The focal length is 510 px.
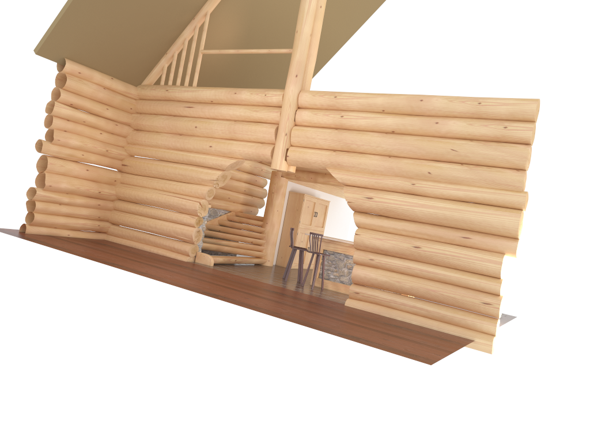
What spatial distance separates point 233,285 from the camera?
10393 mm

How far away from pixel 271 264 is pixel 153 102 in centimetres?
584

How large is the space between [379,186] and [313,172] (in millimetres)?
4845

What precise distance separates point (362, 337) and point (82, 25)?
9.85 meters

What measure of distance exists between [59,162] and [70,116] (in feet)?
3.86

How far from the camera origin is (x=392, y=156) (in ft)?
34.7

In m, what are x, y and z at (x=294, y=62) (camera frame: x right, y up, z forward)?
(-0.01, 3.65, 11.70)

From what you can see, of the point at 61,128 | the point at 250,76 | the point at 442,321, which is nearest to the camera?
the point at 442,321

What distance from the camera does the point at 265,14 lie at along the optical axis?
15.0 m

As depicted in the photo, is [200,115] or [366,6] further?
[366,6]

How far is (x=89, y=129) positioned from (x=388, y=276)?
8.64 m

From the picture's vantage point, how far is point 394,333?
8464mm

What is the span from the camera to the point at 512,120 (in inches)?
374

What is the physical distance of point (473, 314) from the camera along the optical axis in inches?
369

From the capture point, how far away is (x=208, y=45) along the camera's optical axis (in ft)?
48.3

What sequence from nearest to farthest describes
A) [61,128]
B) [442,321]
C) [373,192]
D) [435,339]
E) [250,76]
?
1. [435,339]
2. [442,321]
3. [373,192]
4. [61,128]
5. [250,76]

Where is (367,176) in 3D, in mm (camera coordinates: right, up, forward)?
(1509, 944, 10664)

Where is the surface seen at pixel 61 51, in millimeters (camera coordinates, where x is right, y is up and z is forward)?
(-5620, 4092, 12322)

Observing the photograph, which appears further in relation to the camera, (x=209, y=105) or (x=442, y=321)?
(x=209, y=105)

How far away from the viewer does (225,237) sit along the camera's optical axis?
49.5 feet

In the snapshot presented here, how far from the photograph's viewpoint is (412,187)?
1015 centimetres

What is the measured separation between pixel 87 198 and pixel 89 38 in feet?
13.3

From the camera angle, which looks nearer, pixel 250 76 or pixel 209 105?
pixel 209 105
